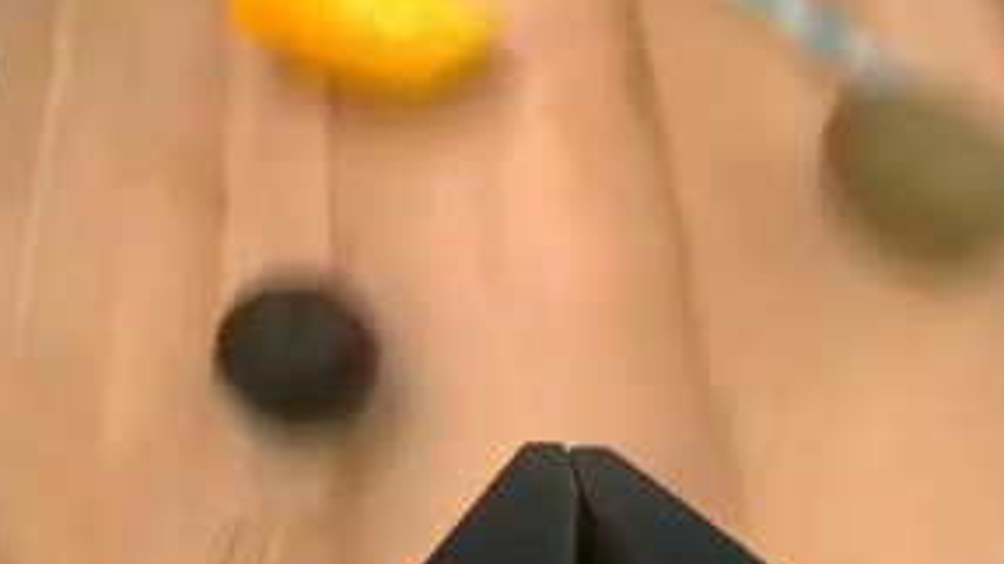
- Would you say the dark fruit is wider than 110 mm?
1: No
2: Yes
- 1
